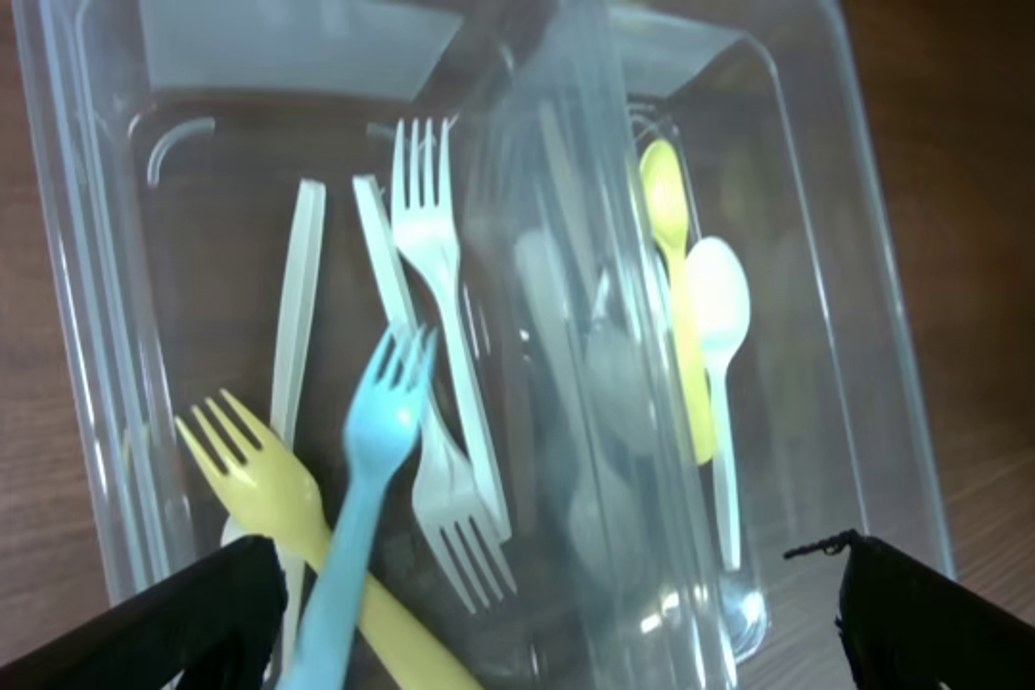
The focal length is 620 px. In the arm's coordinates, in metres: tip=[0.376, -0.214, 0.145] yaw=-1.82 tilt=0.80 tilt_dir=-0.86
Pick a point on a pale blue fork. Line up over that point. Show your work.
Pale blue fork: at (395, 384)
Spot straight below the gripper: (351, 499)
Offset right in the picture ≈ 0.015 m
Offset up in the picture ≈ 0.043 m
Picture right, in the arm's axes = (cos(yaw), sin(yaw)) = (cos(-1.82), sin(-1.82)) = (-0.247, -0.969)
Picture up, in the arm's axes = (-sin(yaw), cos(yaw)) = (0.969, -0.247)
Move = offset right × picture right + offset up × picture up = 0.015 × (-0.247, -0.969) + 0.043 × (0.969, -0.247) = (0.038, -0.025) m
Goal = tip + move = (0.376, -0.214) + (0.038, -0.025) = (0.414, -0.239) m
Distance to move = √(0.038² + (-0.025)²) = 0.045 m
Lined up before the move (within 0.02 m)? 0.045 ≥ 0.02, so no
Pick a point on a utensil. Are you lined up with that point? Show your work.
Utensil: at (424, 230)
Spot straight below the gripper: (351, 499)
Offset right in the picture ≈ 0.023 m
Offset up in the picture ≈ 0.106 m
Picture right, in the arm's axes = (cos(yaw), sin(yaw)) = (cos(-1.82), sin(-1.82)) = (-0.247, -0.969)
Picture up, in the arm's axes = (-sin(yaw), cos(yaw)) = (0.969, -0.247)
Move = offset right × picture right + offset up × picture up = 0.023 × (-0.247, -0.969) + 0.106 × (0.969, -0.247) = (0.097, -0.048) m
Goal = tip + move = (0.376, -0.214) + (0.097, -0.048) = (0.473, -0.262) m
Distance to move = √(0.097² + (-0.048)²) = 0.108 m
Lined up (within 0.02 m)? 0.108 ≥ 0.02, so no
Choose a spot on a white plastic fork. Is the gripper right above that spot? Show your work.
White plastic fork: at (451, 510)
Spot straight below the gripper: (351, 499)
Offset right in the picture ≈ 0.041 m
Offset up in the picture ≈ -0.006 m
Picture right, in the arm's axes = (cos(yaw), sin(yaw)) = (cos(-1.82), sin(-1.82)) = (-0.247, -0.969)
Picture up, in the arm's axes = (-sin(yaw), cos(yaw)) = (0.969, -0.247)
Move = offset right × picture right + offset up × picture up = 0.041 × (-0.247, -0.969) + (-0.006) × (0.969, -0.247) = (-0.016, -0.038) m
Goal = tip + move = (0.376, -0.214) + (-0.016, -0.038) = (0.360, -0.252) m
Distance to move = √((-0.016)² + (-0.038)²) = 0.041 m
Lined up (within 0.02 m)? 0.041 ≥ 0.02, so no
